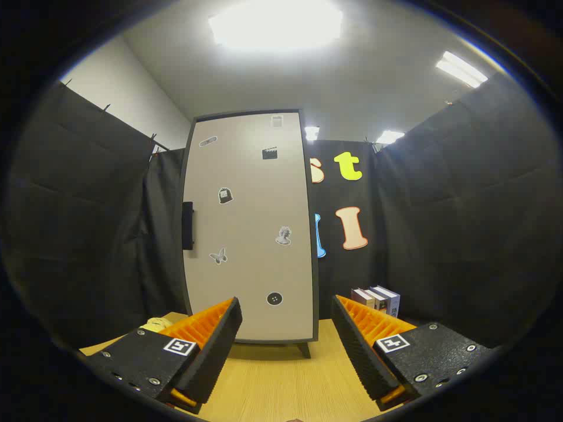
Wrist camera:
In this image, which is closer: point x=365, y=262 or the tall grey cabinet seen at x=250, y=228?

The tall grey cabinet seen at x=250, y=228.

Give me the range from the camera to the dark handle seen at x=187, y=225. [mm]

469 millimetres.

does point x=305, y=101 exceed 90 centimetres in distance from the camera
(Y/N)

Y.

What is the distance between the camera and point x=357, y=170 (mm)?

1361 millimetres.

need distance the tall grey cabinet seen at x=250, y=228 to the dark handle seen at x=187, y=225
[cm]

17.2 centimetres.

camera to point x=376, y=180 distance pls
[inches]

48.5 inches.

